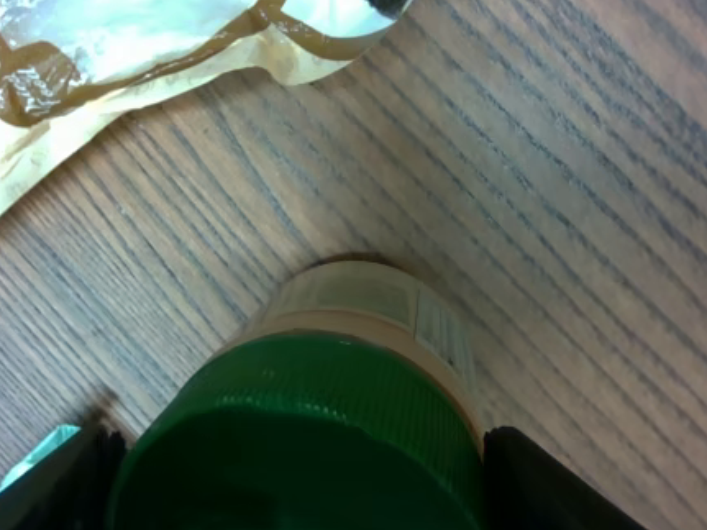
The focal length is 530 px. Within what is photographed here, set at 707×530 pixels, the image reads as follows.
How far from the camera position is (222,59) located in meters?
0.12

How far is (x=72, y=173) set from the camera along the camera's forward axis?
0.16 meters

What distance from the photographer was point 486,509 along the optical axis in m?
0.08

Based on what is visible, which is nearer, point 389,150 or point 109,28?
point 109,28

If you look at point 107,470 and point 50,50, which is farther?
point 50,50

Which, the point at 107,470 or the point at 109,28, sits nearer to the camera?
the point at 107,470

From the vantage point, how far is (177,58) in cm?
12.2

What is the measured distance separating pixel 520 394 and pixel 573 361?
0.73 inches

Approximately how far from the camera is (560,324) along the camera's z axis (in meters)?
0.16

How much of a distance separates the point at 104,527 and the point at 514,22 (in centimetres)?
15.0

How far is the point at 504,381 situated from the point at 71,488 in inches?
5.10

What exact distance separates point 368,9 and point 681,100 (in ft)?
0.30

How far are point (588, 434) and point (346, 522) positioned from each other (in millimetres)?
123

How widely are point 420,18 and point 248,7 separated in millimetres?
50

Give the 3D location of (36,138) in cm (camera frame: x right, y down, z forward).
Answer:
(-8.3, -3.3, 13.2)

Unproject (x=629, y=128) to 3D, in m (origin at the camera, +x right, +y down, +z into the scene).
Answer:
(0.075, -0.037, 0.151)

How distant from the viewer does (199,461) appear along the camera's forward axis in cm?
7.5

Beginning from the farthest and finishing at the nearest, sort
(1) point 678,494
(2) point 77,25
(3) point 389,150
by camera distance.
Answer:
(1) point 678,494 > (3) point 389,150 > (2) point 77,25

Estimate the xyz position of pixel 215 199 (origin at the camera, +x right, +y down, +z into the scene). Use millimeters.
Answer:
(-42, -20, 159)

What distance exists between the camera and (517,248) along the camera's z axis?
0.16 m

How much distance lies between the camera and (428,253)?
16.0 centimetres

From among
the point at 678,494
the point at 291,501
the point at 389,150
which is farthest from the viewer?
the point at 678,494

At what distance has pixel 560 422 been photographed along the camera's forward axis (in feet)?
0.56
